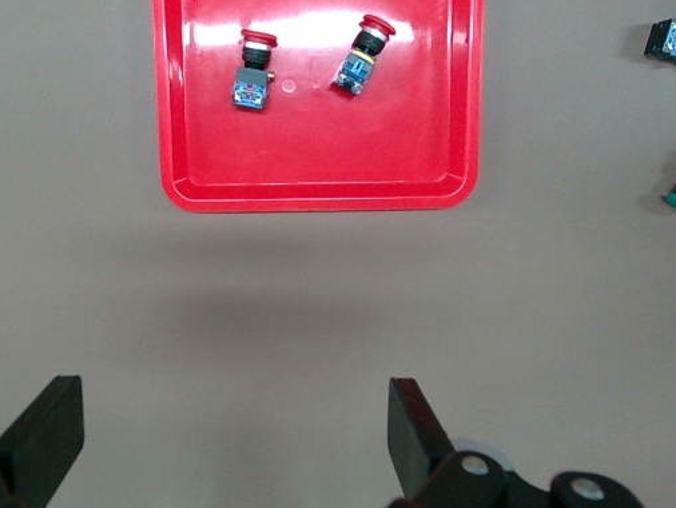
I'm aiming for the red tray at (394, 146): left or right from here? right
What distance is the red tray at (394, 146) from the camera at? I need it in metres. 0.560 m
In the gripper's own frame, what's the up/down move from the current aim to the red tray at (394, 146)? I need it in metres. up: 0.078 m
